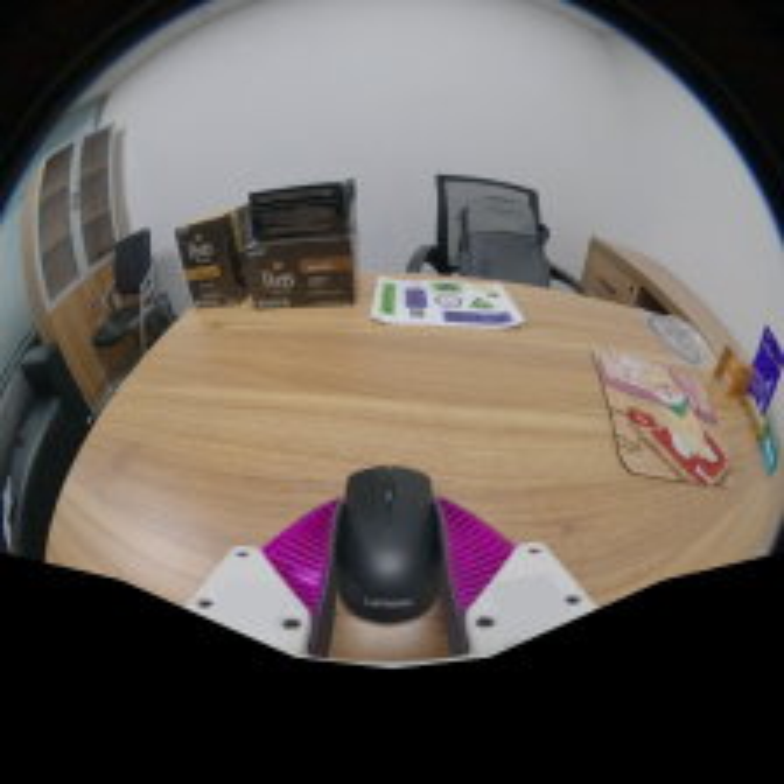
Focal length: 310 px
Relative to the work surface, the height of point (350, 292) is 1.9 cm.
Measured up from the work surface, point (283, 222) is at 12.1 cm.
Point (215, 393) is 0.0 cm above the work surface.
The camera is 19.6 cm above the work surface.
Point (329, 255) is 7.2 cm above the work surface.
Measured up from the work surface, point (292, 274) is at 5.0 cm.
